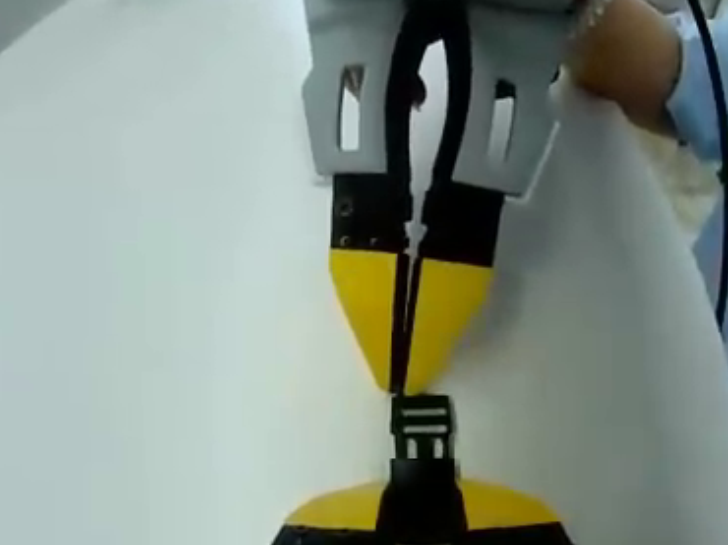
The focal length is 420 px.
Question: Report the depth value at the white bench at column 77, row 388. (in millimetres) Number only.
Answer: 145

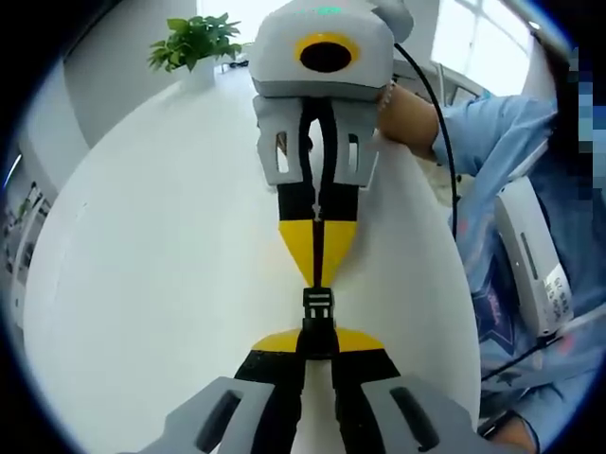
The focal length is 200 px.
Question: Report the depth value at pixel column 329, row 169. (in millimetres) Number only.
Answer: 124

